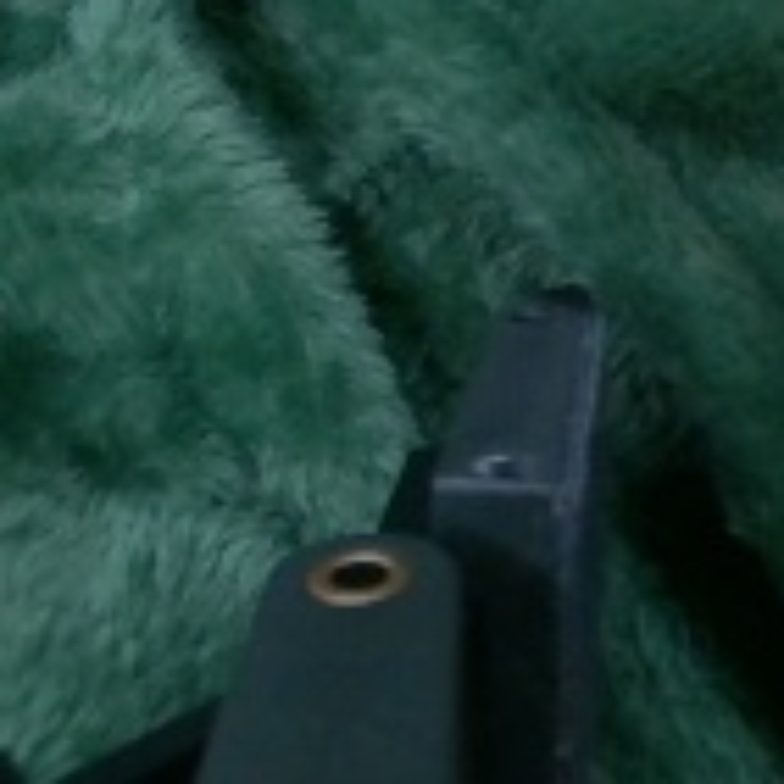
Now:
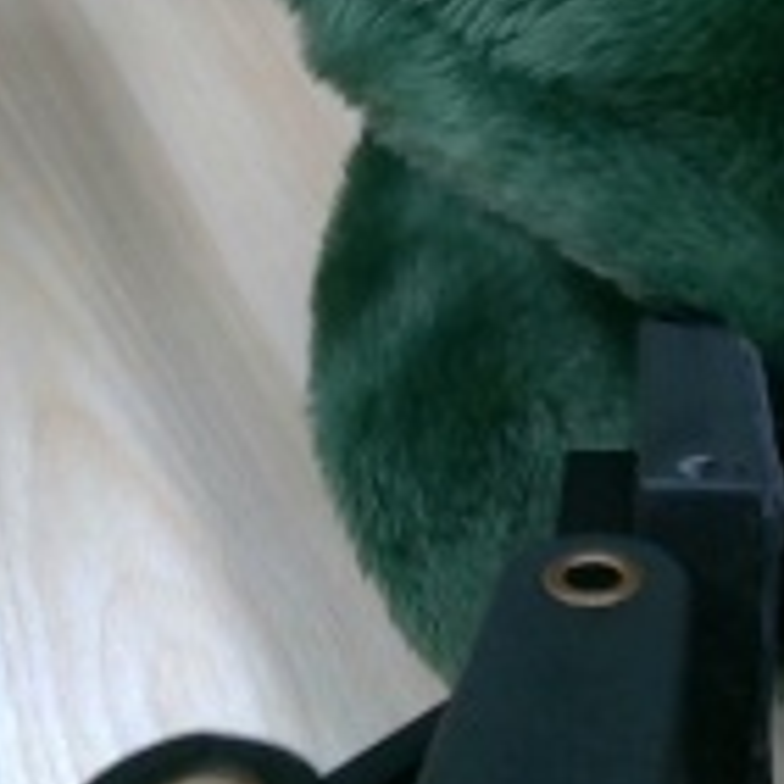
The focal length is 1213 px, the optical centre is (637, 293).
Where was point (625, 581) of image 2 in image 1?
on the gripper
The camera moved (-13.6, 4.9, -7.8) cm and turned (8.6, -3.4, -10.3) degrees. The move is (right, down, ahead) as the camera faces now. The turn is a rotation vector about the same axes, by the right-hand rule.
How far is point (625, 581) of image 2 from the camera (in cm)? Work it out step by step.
In image 1: it moves with the camera, so can't triangulate
Depth ≈ 6.8 cm
